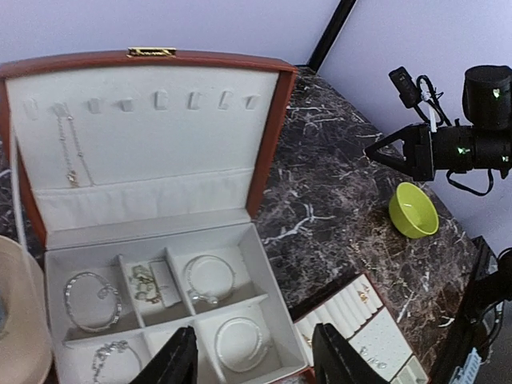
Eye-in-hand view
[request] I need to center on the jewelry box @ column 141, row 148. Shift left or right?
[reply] left
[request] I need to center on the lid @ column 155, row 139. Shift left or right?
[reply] left
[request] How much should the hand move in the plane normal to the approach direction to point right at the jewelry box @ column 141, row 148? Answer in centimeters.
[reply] 9.3 left, 3.4 up
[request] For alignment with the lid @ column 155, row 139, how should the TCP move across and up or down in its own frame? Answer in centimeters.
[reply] 8.1 left, 4.0 up
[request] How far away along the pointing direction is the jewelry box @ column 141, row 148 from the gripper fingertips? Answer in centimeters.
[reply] 14.8
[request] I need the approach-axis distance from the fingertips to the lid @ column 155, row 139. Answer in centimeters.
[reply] 15.2
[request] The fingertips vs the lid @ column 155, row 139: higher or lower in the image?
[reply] lower
